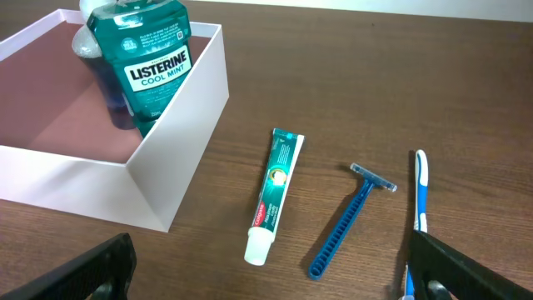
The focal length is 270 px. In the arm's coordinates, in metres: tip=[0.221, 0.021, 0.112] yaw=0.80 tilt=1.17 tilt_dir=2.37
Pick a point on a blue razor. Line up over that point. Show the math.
Blue razor: pixel (346, 218)
Spot straight below the gripper: below the picture
Error right in the picture ≈ 0.070 m
Error up in the picture ≈ 0.074 m
Picture right, in the arm's axes = (cos(yaw), sin(yaw)) = (cos(0.80), sin(0.80)) = (0.697, 0.717)
Picture up, in the arm's axes = (-sin(yaw), cos(yaw)) = (-0.717, 0.697)
Move = error right × picture right + error up × picture up = 0.070 × (0.697, 0.717) + 0.074 × (-0.717, 0.697) = (-0.004, 0.102) m
New position = tip + move = (0.221, 0.021) + (-0.004, 0.102) = (0.217, 0.123) m
Distance to move = √((-0.004)² + 0.102²) = 0.102 m
Lined up before the move (within 0.02 m)? 0.102 ≥ 0.02, so no
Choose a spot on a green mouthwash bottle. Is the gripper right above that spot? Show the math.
Green mouthwash bottle: pixel (150, 57)
Spot straight below the gripper: below the picture
Error right in the picture ≈ -0.096 m
Error up in the picture ≈ 0.165 m
Picture right, in the arm's axes = (cos(yaw), sin(yaw)) = (cos(0.80), sin(0.80)) = (0.697, 0.717)
Picture up, in the arm's axes = (-sin(yaw), cos(yaw)) = (-0.717, 0.697)
Move = error right × picture right + error up × picture up = -0.096 × (0.697, 0.717) + 0.165 × (-0.717, 0.697) = (-0.185, 0.046) m
New position = tip + move = (0.221, 0.021) + (-0.185, 0.046) = (0.036, 0.067) m
Distance to move = √((-0.185)² + 0.046²) = 0.191 m
Lined up (within 0.02 m)? 0.191 ≥ 0.02, so no
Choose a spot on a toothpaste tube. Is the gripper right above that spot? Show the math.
Toothpaste tube: pixel (275, 192)
Spot straight below the gripper: below the picture
Error right in the picture ≈ 0.010 m
Error up in the picture ≈ 0.092 m
Picture right, in the arm's axes = (cos(yaw), sin(yaw)) = (cos(0.80), sin(0.80)) = (0.697, 0.717)
Picture up, in the arm's axes = (-sin(yaw), cos(yaw)) = (-0.717, 0.697)
Move = error right × picture right + error up × picture up = 0.010 × (0.697, 0.717) + 0.092 × (-0.717, 0.697) = (-0.059, 0.071) m
New position = tip + move = (0.221, 0.021) + (-0.059, 0.071) = (0.162, 0.092) m
Distance to move = √((-0.059)² + 0.071²) = 0.092 m
Lined up (within 0.02 m)? 0.092 ≥ 0.02, so no
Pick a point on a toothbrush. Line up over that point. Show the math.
Toothbrush: pixel (420, 187)
Spot straight below the gripper: below the picture
Error right in the picture ≈ 0.144 m
Error up in the picture ≈ 0.103 m
Picture right, in the arm's axes = (cos(yaw), sin(yaw)) = (cos(0.80), sin(0.80)) = (0.697, 0.717)
Picture up, in the arm's axes = (-sin(yaw), cos(yaw)) = (-0.717, 0.697)
Move = error right × picture right + error up × picture up = 0.144 × (0.697, 0.717) + 0.103 × (-0.717, 0.697) = (0.027, 0.175) m
New position = tip + move = (0.221, 0.021) + (0.027, 0.175) = (0.248, 0.196) m
Distance to move = √(0.027² + 0.175²) = 0.177 m
Lined up before the move (within 0.02 m)? 0.177 ≥ 0.02, so no
